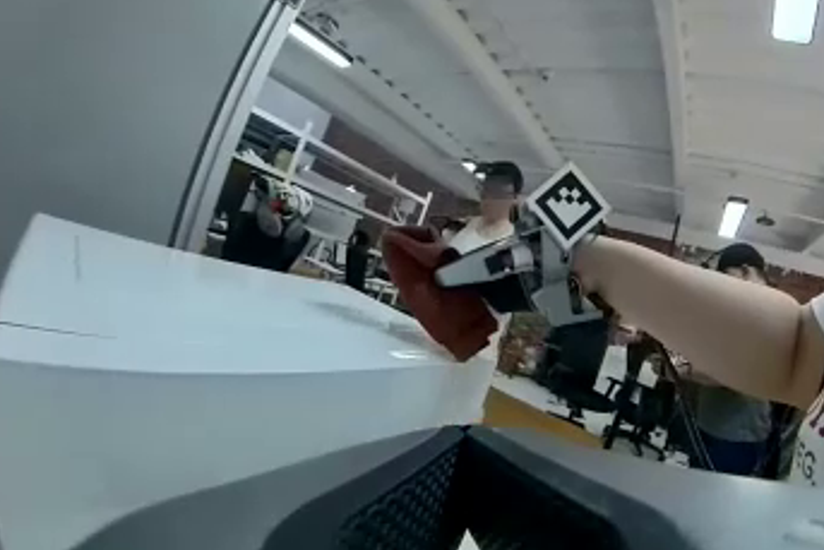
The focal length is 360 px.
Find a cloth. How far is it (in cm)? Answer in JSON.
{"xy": [457, 318], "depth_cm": 37.3}
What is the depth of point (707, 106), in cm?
237.9
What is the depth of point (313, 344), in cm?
25.6
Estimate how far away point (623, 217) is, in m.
4.60
